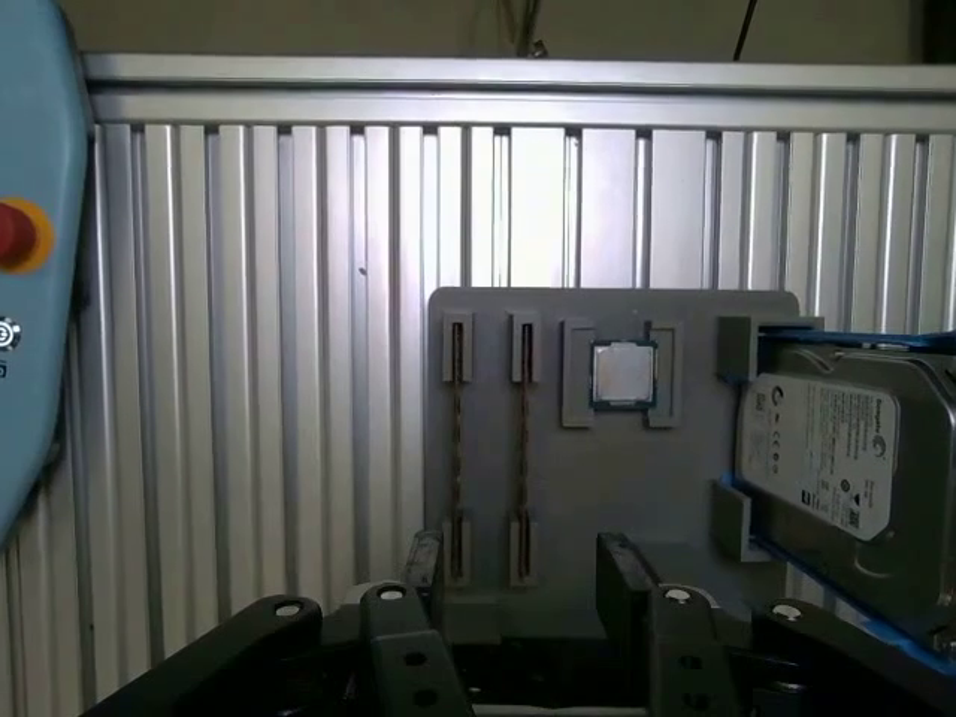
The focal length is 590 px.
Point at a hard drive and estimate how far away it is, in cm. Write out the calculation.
Location: (844, 429)
Endpoints: (845, 348), (845, 598)
Size in the image = 598 - 348 = 250 px
Actual size ≈ 10.1 cm
Depth = focal length × actual size / size in the image = 590 × 10.1 / 250 = 23.8 cm
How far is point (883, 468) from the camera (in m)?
0.22
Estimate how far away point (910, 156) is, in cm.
33.0
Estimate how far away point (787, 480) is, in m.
0.28
